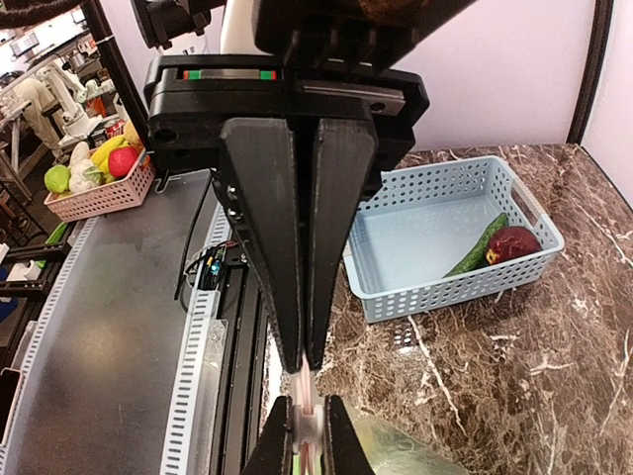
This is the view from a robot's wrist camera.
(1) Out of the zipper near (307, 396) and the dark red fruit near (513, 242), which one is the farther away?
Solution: the dark red fruit
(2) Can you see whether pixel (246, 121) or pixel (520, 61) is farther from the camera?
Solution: pixel (520, 61)
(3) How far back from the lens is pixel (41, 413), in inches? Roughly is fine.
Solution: 15 inches
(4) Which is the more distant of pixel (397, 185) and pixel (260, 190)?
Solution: pixel (397, 185)
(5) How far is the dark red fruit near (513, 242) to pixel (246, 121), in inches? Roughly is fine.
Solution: 16 inches
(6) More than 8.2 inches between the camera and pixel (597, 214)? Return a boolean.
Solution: true
